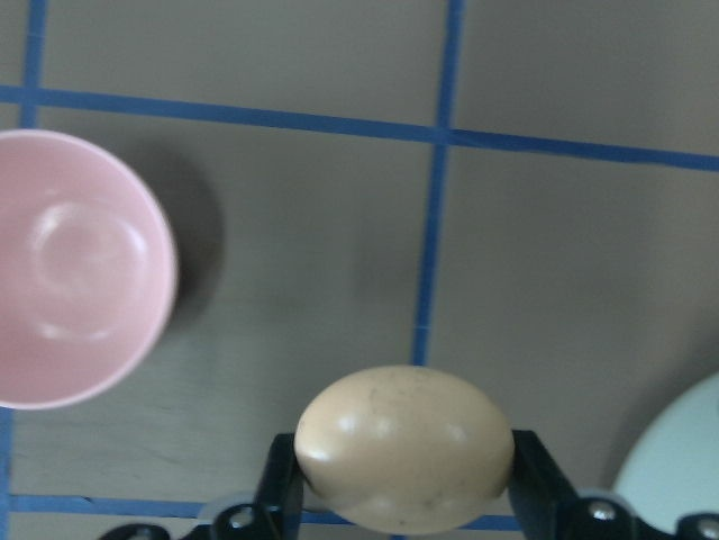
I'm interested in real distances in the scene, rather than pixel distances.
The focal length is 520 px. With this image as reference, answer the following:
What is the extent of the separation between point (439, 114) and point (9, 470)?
0.331 metres

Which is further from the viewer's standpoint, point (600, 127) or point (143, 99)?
point (600, 127)

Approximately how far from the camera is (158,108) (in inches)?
11.75

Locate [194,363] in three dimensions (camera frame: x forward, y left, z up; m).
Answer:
(0.309, 0.101, -0.056)

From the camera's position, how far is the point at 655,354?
33.0 centimetres

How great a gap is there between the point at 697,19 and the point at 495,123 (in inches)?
5.64

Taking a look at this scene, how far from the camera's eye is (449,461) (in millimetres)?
115

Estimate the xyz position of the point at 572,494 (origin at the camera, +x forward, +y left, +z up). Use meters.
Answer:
(0.118, -0.047, -0.051)

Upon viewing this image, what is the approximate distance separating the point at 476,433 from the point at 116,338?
24.4cm

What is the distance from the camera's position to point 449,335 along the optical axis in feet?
1.049

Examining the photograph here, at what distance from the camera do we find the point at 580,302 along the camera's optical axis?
32.5 centimetres

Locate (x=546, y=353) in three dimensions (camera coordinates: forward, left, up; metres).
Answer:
(0.325, -0.114, -0.053)

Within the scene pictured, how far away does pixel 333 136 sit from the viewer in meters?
0.308

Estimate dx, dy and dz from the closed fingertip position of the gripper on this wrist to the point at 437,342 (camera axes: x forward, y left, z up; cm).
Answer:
(15.9, -3.3, 1.3)

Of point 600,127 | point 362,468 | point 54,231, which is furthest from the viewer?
point 600,127

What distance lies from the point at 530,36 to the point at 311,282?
199mm

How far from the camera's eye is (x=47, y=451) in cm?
30.5

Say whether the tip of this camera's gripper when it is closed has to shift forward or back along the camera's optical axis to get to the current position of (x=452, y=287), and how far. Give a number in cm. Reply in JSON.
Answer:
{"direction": "forward", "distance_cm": 15.8}

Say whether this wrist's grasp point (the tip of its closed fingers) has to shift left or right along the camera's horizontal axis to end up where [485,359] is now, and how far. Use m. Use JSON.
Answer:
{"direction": "right", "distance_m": 0.063}

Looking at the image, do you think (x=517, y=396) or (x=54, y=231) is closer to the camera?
(x=54, y=231)

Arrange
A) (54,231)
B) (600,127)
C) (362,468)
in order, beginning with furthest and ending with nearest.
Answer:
(600,127), (54,231), (362,468)

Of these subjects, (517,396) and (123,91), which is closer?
(123,91)

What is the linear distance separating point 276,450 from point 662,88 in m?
0.318

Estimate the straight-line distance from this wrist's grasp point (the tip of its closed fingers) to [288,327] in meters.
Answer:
0.163

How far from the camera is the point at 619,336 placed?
328mm

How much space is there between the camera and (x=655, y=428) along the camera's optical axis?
331 mm

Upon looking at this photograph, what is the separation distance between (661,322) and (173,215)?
1.008 feet
